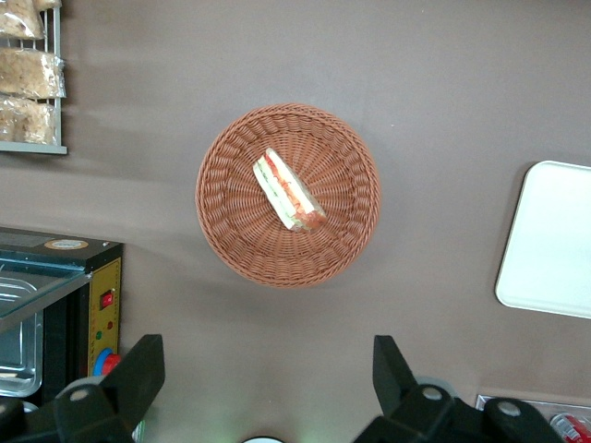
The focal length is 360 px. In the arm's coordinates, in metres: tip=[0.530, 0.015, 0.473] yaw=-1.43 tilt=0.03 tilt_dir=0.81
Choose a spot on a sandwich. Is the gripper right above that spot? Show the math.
Sandwich: at (288, 191)
Spot straight below the gripper: (291, 228)
Offset right in the picture ≈ -0.005 m
Offset up in the picture ≈ 0.049 m
Picture right, in the arm's axes = (cos(yaw), sin(yaw)) = (cos(-1.43), sin(-1.43)) = (0.140, -0.990)
Picture up, in the arm's axes = (-sin(yaw), cos(yaw)) = (0.990, 0.140)
Move = offset right · picture right + offset up · picture up = -0.005 · (0.140, -0.990) + 0.049 · (0.990, 0.140) = (0.048, 0.012) m
Target = tip + move = (0.530, 0.015) + (0.048, 0.012) = (0.578, 0.027) m
Length of the move = √(0.048² + 0.012²) = 0.049 m
Lined up (within 0.02 m)? 0.049 ≥ 0.02, so no
